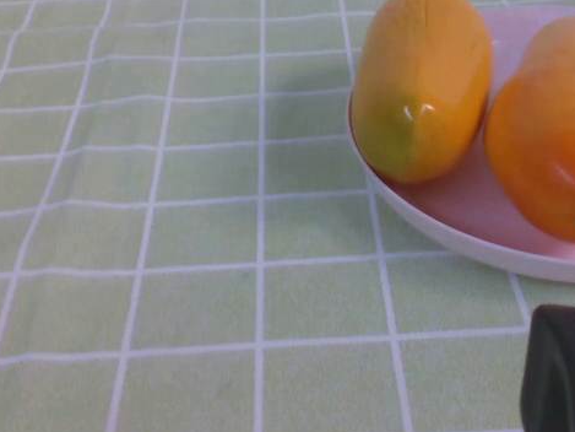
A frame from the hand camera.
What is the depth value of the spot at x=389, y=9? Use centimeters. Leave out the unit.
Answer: 32.0
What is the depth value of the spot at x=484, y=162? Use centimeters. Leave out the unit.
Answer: 32.2
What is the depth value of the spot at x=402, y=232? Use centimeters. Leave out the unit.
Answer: 30.5
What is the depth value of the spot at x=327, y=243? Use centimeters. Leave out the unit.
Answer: 30.3
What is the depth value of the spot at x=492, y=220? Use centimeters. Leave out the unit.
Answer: 30.2
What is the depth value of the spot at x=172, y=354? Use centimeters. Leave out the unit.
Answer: 26.8
